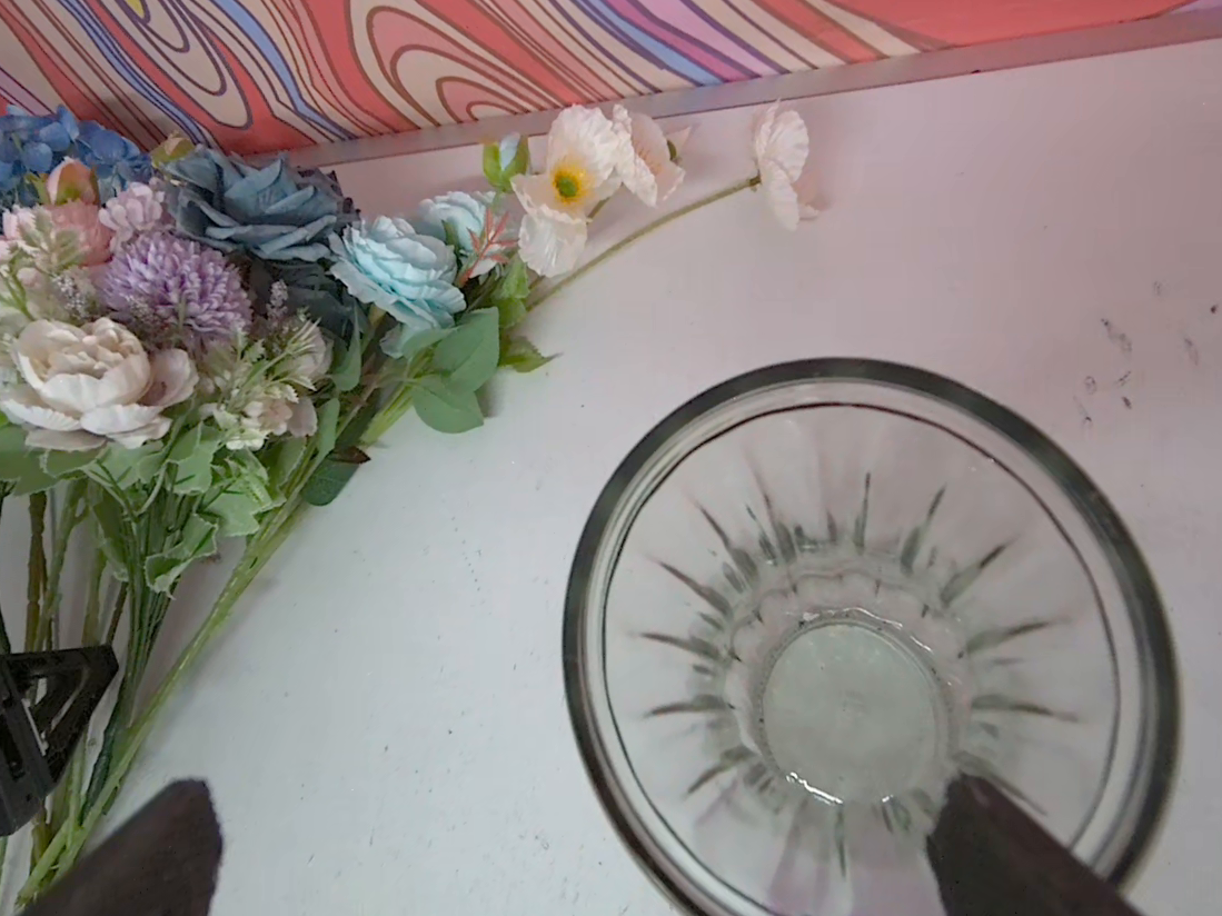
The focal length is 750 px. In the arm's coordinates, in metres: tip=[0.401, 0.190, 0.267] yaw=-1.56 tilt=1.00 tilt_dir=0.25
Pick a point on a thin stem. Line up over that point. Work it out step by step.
Thin stem: pixel (724, 193)
Spot straight below the gripper: (654, 817)
Error right in the picture ~ 0.008 m
Error up in the picture ~ 0.301 m
Picture right, in the arm's axes = (cos(yaw), sin(yaw)) = (cos(-1.56), sin(-1.56)) = (0.011, -1.000)
Picture up, in the arm's axes = (-sin(yaw), cos(yaw)) = (1.000, 0.011)
Move = error right * picture right + error up * picture up = 0.008 * (0.011, -1.000) + 0.301 * (1.000, 0.011) = (0.301, -0.005) m
New position = tip + move = (0.401, 0.190) + (0.301, -0.005) = (0.702, 0.185) m
Distance to move = sqrt(0.301**2 + (-0.005)**2) = 0.301 m
Lined up before moving (within 0.02 m)? 0.301 >= 0.02, so no
